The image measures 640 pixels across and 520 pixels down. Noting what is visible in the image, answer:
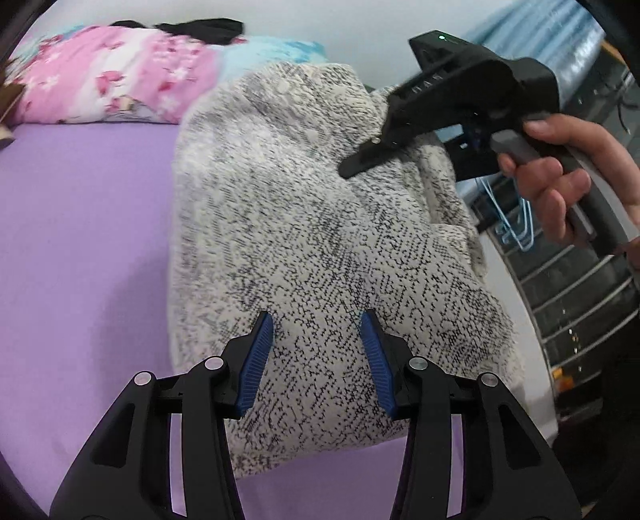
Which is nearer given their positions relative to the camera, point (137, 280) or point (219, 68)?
point (137, 280)

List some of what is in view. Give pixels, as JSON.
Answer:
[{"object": "speckled grey-white sweater", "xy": [304, 224]}, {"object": "purple bed sheet", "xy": [80, 240]}, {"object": "pink floral pillow", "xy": [116, 76]}]

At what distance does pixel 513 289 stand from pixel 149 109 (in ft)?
4.089

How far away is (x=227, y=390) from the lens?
6.4cm

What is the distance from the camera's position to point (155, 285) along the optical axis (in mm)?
260

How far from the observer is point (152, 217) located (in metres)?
0.298

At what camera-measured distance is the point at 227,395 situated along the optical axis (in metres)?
0.062

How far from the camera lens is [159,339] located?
0.765 feet

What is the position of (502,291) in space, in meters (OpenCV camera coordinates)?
(0.719, 0.114, 0.756)

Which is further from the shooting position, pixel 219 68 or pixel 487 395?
pixel 219 68

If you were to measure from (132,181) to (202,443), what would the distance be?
0.430 meters

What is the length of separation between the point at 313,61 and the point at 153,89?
0.414 metres

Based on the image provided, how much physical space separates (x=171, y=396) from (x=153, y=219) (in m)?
0.319

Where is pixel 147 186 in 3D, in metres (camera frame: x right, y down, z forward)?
(-0.275, -0.123, 0.322)

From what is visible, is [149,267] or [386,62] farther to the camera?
[386,62]

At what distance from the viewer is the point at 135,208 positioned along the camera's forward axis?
0.939 feet

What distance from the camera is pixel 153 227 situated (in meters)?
0.290

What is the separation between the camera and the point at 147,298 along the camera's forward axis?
0.809 feet
